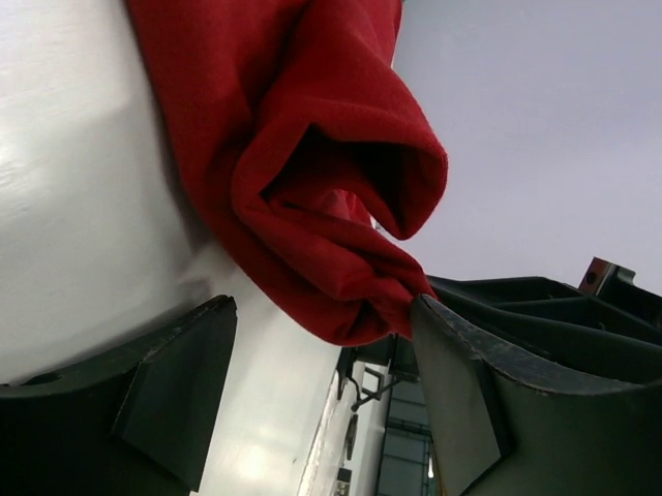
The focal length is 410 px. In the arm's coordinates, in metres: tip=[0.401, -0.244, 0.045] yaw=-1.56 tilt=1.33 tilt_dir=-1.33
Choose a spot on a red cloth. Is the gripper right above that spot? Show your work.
Red cloth: at (297, 129)
Where the gripper would land: (318, 297)
Gap right in the image ≈ -0.007 m
Gap up in the image ≈ 0.066 m
Image right, in the arm's axes = (cos(yaw), sin(yaw)) = (cos(-1.56), sin(-1.56)) = (0.011, -1.000)
Image up, in the arm's axes = (-sin(yaw), cos(yaw)) = (1.000, 0.011)
Move = gap right · image right + gap up · image up = -0.007 · (0.011, -1.000) + 0.066 · (1.000, 0.011) = (0.066, 0.008) m
Target = tip + move = (0.401, -0.244) + (0.066, 0.008) = (0.467, -0.236) m
Distance to move = √(0.066² + 0.008²) = 0.066 m
Lined up (within 0.02 m)? 0.066 ≥ 0.02, so no
